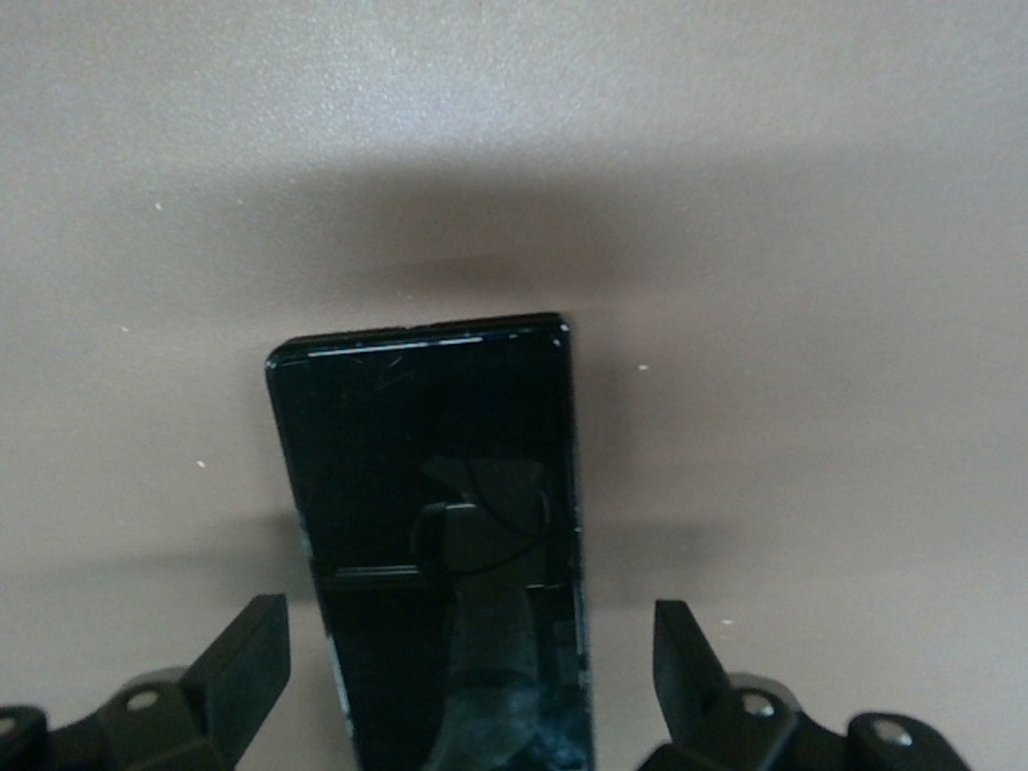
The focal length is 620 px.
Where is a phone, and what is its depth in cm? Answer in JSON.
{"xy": [426, 434], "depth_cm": 14.2}
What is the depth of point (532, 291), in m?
0.15
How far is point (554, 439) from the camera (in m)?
0.14
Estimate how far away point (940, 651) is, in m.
0.19
